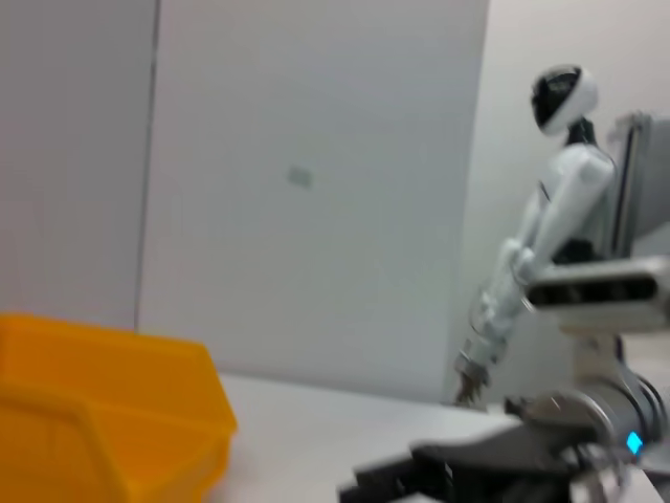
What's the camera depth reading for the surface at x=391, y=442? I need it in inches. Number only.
25.1
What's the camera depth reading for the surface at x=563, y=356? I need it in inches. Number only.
93.4
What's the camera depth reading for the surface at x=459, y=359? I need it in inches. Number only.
82.3
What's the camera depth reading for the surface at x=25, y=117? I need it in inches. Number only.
23.0
